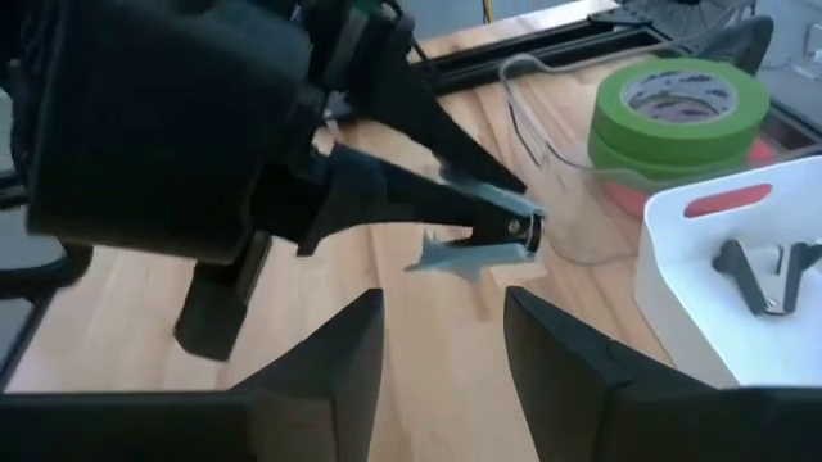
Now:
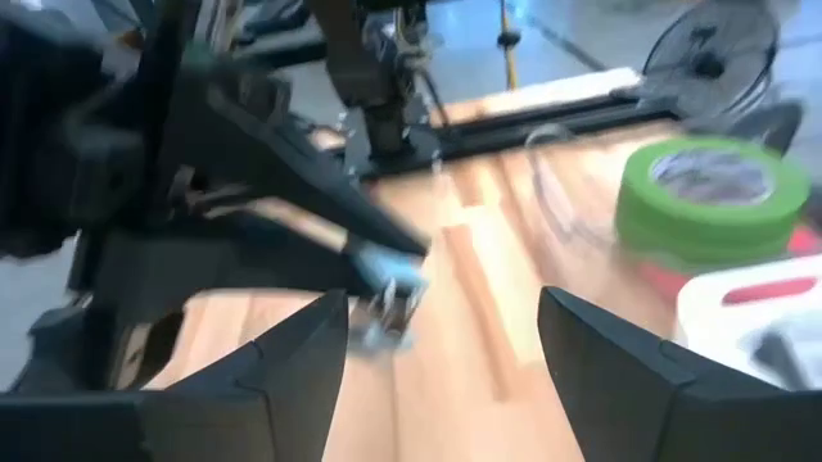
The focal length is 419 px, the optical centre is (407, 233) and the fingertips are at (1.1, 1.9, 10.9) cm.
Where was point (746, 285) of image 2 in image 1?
[706, 196]
